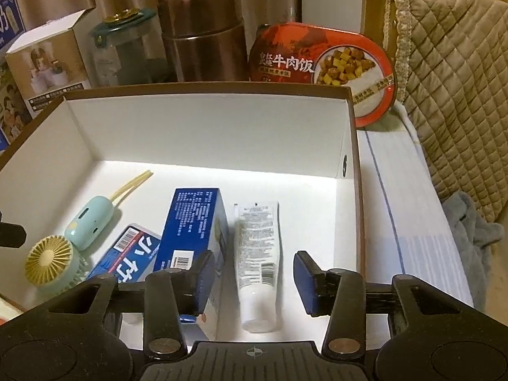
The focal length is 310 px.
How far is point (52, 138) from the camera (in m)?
0.317
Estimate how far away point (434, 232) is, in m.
0.281
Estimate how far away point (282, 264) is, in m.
0.276
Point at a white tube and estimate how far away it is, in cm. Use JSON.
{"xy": [255, 229], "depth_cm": 29.7}
